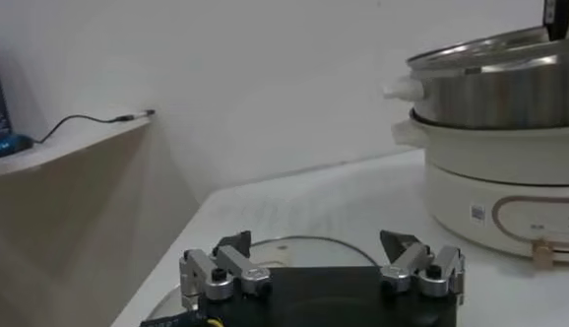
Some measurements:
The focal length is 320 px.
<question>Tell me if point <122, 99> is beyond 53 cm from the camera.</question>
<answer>Yes</answer>
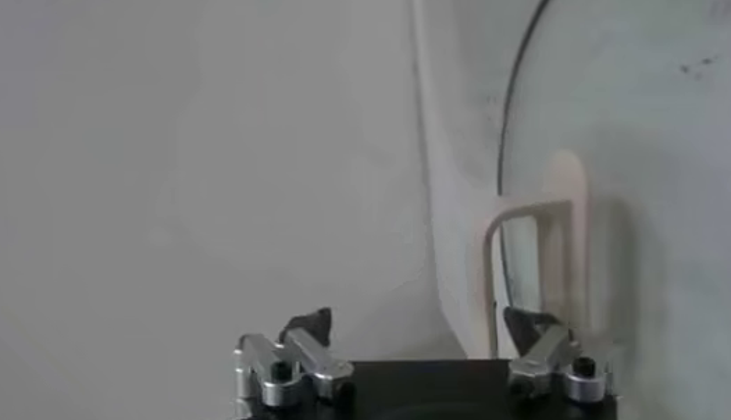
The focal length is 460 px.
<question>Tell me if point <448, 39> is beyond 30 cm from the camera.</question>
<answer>Yes</answer>
